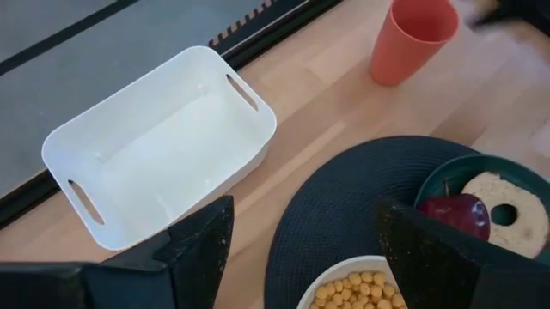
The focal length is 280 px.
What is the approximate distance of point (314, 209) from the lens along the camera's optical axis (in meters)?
0.329

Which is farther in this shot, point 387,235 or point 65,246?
point 65,246

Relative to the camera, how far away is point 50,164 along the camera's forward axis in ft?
0.825

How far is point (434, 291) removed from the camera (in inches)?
2.83

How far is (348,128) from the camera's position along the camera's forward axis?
1.215ft

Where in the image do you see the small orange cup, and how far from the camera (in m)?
[411,39], 0.299 m

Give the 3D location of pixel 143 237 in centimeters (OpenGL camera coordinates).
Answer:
(-15.1, -9.0, -31.1)

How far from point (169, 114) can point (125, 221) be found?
0.139 metres

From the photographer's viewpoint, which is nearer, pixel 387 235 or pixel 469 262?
pixel 469 262

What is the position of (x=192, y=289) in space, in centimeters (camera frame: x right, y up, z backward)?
(-2.1, -3.3, -6.9)

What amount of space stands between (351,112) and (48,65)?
1553 mm

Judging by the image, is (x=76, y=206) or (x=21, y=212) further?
(x=21, y=212)

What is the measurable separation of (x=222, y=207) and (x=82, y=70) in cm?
157.0

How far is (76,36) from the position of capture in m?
1.374

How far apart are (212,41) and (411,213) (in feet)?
4.902

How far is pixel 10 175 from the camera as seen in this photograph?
1100 millimetres

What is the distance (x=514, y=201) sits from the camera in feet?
1.062

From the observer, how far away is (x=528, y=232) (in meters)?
0.313
